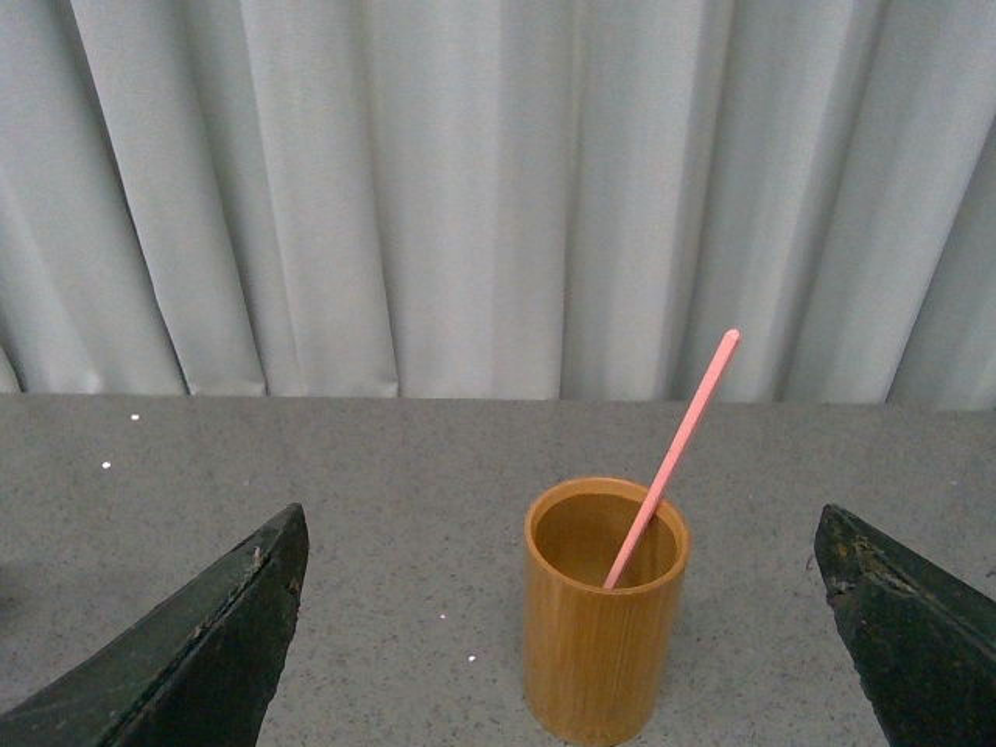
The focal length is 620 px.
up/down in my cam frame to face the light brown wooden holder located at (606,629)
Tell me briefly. In the picture, down.
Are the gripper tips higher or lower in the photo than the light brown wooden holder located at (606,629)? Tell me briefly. The gripper tips are higher in the photo.
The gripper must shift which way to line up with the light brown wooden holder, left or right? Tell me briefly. Right, judging by the image.
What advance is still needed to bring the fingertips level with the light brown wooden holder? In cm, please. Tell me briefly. 11.8 centimetres along the approach axis.
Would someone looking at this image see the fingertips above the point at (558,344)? No.
